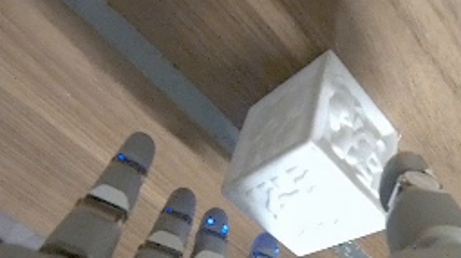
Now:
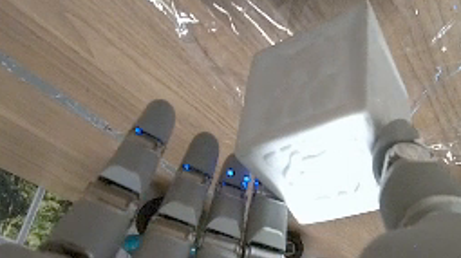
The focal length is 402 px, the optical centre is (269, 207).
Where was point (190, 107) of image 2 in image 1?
out of view
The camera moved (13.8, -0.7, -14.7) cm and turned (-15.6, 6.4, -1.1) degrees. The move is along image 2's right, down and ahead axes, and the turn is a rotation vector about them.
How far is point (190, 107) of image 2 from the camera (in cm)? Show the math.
Same point in image 1: out of view, so can't triangulate
Depth by eye ≈ 32.5 cm
